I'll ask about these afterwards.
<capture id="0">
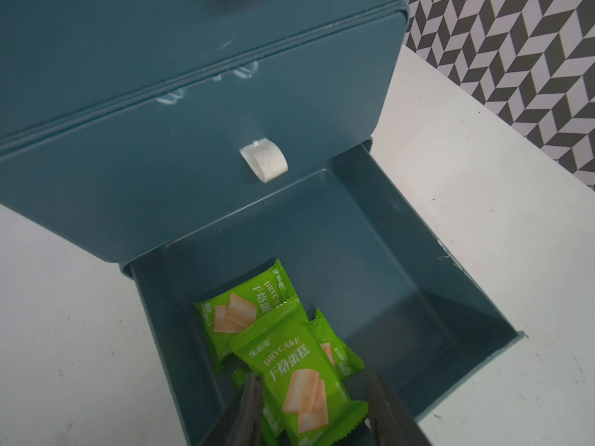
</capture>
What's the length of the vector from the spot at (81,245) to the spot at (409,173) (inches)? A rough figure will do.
roughly 11 in

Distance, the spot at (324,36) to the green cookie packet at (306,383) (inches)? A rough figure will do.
roughly 7 in

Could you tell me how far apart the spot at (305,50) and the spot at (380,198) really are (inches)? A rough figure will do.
roughly 5 in

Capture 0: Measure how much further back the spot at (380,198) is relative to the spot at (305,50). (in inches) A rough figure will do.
roughly 4 in

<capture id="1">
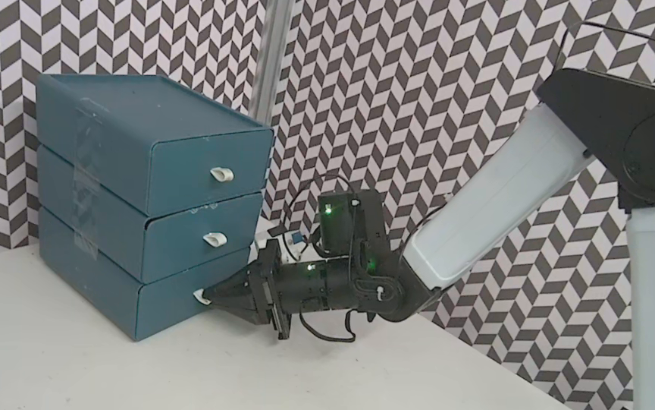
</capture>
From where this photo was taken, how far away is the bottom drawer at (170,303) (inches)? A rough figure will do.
roughly 23 in

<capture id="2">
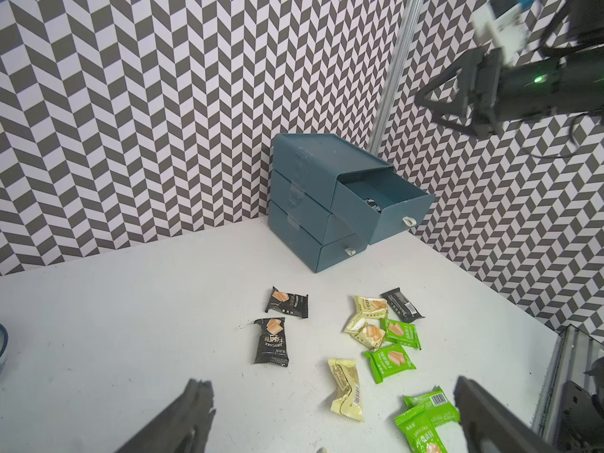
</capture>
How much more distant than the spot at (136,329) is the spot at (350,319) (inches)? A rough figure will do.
roughly 3 in

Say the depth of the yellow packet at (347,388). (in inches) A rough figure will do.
roughly 14 in

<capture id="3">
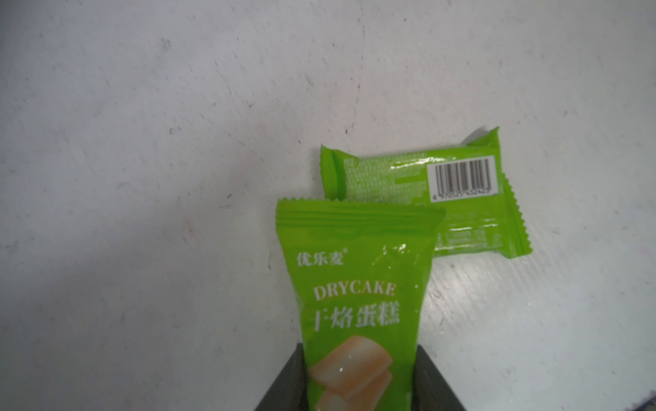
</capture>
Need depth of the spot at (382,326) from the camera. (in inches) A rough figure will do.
roughly 3 in

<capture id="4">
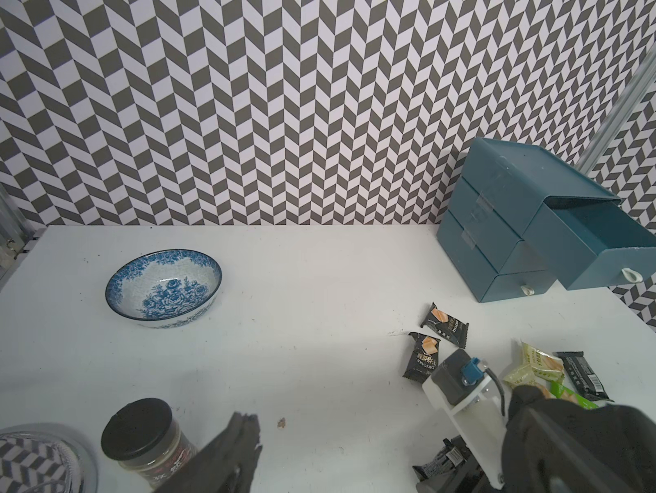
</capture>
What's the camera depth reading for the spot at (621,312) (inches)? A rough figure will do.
roughly 21 in

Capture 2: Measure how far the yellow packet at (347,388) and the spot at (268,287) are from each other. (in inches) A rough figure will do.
roughly 9 in

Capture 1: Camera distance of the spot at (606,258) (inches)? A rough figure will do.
roughly 28 in

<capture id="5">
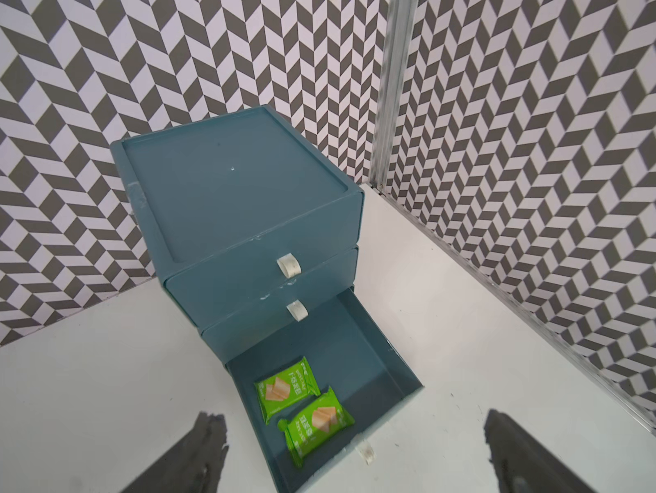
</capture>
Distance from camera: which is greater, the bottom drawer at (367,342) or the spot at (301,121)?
the spot at (301,121)

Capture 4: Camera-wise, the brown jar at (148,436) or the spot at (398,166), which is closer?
the brown jar at (148,436)

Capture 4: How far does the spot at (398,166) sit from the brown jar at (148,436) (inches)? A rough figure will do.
roughly 22 in

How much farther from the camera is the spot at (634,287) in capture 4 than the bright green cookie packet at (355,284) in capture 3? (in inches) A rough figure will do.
20 in

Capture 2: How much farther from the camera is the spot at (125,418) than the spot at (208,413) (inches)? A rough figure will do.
roughly 9 in

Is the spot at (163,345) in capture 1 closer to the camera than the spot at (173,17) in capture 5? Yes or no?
no

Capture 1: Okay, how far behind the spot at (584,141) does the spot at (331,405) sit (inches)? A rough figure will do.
roughly 6 in

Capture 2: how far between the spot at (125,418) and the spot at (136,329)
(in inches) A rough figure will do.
roughly 5 in

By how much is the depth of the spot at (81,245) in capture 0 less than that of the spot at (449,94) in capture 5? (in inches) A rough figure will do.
14 in

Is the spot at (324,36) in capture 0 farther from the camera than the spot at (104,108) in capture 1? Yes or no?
no

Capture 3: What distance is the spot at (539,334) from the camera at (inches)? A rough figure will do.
roughly 4 in

